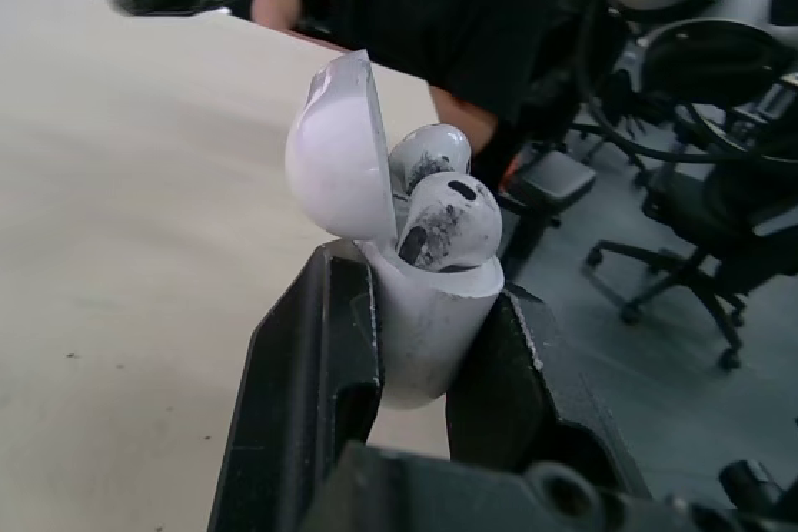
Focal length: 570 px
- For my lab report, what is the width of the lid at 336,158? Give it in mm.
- Roughly 13 millimetres.
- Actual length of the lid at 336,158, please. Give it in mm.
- Roughly 24 millimetres.
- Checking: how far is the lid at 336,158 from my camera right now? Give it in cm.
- Roughly 6.9 centimetres.
